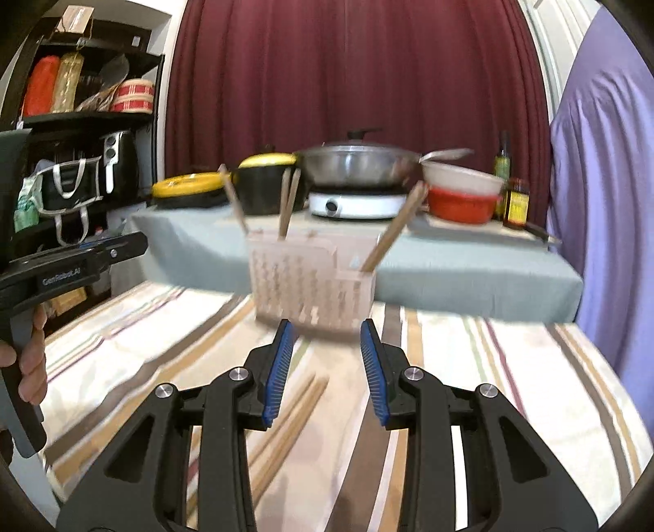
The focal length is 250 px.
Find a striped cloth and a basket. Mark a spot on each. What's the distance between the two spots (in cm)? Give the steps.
Striped cloth: pixel (339, 479), depth ~ 15.3 cm
Basket: pixel (307, 279), depth ~ 32.7 cm
Gap across the image ~ 16.4 cm
Depth gap = 32.7 - 15.3 = 17.4 cm
Straight-line distance = sqrt(gap across the image**2 + depth gap**2) = sqrt(16.4**2 + 17.4**2) = 23.9 cm
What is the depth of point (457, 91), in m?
0.693
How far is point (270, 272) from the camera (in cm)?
34.5
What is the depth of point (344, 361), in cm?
30.8
